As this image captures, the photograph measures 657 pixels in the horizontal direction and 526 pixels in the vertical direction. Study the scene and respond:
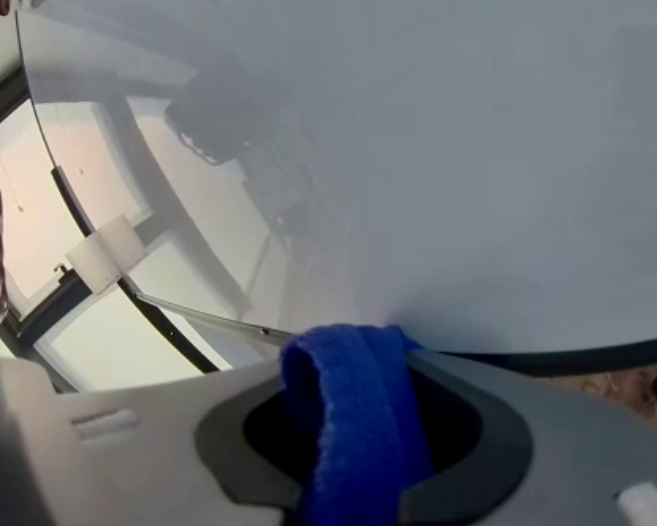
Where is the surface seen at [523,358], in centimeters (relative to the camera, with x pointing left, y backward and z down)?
(-8.5, -8.5, 4.7)

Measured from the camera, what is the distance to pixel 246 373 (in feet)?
0.28

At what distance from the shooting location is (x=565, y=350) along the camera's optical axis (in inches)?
2.76

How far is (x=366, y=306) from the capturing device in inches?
4.35

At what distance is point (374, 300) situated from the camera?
0.11m

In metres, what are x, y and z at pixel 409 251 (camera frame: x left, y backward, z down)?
(-0.029, -0.084, -0.004)

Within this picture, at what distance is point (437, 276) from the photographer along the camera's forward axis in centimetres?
8.3

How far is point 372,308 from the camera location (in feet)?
0.36

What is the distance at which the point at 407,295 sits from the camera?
0.10 m

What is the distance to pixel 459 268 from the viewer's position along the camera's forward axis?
7.7cm

